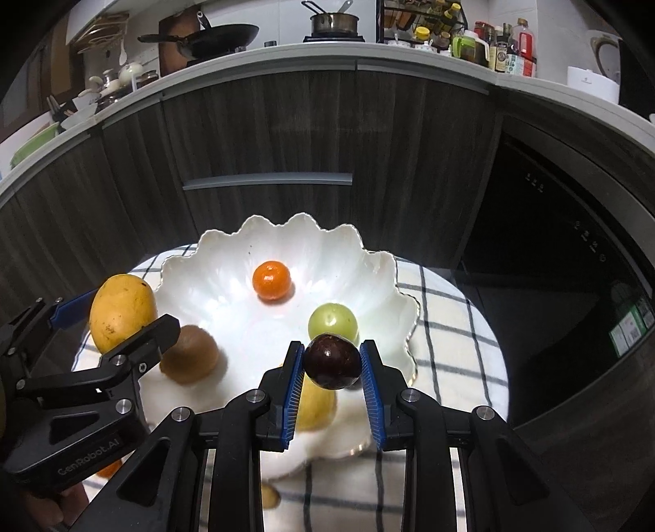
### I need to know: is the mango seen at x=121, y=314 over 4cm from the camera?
Yes

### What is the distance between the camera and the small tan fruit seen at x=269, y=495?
14cm, roughly.

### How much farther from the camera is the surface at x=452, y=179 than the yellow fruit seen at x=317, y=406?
About 48cm.

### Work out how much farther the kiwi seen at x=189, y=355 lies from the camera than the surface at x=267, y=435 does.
Just about 13cm.

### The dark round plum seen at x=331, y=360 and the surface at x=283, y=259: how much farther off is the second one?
Estimated 21cm.

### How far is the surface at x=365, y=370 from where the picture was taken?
I'd estimate 10cm.

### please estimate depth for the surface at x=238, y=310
That's 29cm.

